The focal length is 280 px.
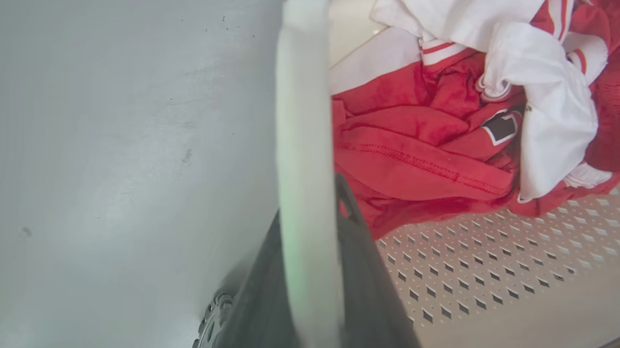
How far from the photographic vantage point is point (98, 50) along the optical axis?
0.318m

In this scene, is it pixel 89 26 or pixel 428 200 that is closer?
pixel 428 200

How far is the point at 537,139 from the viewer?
17.0cm

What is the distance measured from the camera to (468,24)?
17.1 centimetres

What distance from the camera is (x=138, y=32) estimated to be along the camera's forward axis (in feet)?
1.032

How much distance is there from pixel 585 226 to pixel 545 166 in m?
0.100

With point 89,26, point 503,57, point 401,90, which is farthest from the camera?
point 89,26

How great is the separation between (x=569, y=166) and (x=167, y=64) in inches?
15.66

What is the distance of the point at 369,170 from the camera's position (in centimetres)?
19.1

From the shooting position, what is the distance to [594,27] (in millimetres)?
175

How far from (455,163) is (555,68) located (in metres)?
0.082

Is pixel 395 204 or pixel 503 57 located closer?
pixel 503 57

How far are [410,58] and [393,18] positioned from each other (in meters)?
0.031

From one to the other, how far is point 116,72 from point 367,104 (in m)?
0.302

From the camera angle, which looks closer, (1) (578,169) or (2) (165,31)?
(1) (578,169)

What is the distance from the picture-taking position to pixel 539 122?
0.167 m

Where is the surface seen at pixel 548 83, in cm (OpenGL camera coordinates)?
(14.6, 5.6, -15.7)

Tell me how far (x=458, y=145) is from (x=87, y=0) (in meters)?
0.402

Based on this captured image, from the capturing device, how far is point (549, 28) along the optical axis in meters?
0.174

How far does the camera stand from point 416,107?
0.192 metres

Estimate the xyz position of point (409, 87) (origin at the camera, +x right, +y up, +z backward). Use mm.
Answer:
(74, 65, -202)

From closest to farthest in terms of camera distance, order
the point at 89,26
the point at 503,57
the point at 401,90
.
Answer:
the point at 503,57, the point at 401,90, the point at 89,26

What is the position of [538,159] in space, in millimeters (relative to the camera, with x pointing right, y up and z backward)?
(151, 10, -173)
